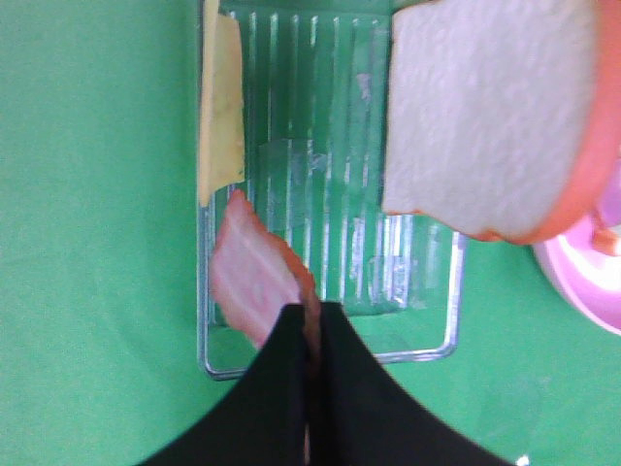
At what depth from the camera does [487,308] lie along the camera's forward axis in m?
0.319

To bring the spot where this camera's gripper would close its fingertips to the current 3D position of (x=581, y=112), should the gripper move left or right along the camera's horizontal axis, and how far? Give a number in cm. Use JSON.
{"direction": "right", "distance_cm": 8.6}

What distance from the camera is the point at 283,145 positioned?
0.878ft

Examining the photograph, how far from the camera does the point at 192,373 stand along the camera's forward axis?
0.278m

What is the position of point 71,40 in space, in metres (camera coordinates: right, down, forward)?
(-0.115, -0.083, 0.235)

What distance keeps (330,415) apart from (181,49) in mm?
215

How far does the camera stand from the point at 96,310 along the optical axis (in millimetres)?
259

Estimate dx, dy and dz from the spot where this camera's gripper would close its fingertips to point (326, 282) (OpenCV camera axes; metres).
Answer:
(0.011, 0.011, 0.166)

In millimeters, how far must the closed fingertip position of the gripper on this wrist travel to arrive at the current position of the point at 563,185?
101

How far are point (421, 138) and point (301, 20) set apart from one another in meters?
0.091

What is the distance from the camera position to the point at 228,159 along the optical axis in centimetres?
25.1

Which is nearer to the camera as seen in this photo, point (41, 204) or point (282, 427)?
point (282, 427)

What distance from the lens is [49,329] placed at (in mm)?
255

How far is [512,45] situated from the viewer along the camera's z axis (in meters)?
0.180

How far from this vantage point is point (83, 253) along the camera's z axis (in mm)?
253

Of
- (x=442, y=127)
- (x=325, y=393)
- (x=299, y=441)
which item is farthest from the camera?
(x=442, y=127)

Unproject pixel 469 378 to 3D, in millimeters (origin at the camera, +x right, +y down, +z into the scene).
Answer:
(108, 112, 324)

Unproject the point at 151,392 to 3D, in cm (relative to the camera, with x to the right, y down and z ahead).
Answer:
(-8.9, 10.3, 27.4)

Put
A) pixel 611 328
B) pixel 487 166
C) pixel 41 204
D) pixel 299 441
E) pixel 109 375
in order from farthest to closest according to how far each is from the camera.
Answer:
pixel 611 328, pixel 109 375, pixel 41 204, pixel 487 166, pixel 299 441

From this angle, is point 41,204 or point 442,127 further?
point 41,204

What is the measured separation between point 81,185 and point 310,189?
0.120 metres

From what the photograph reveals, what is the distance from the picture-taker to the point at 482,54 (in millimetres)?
196

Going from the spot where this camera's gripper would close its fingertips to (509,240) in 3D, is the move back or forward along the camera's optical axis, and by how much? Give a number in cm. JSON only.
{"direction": "forward", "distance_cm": 6.3}

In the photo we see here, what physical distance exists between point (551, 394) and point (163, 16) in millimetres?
349

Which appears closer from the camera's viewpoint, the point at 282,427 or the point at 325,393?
the point at 282,427

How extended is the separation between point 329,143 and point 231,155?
0.190ft

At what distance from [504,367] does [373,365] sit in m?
0.282
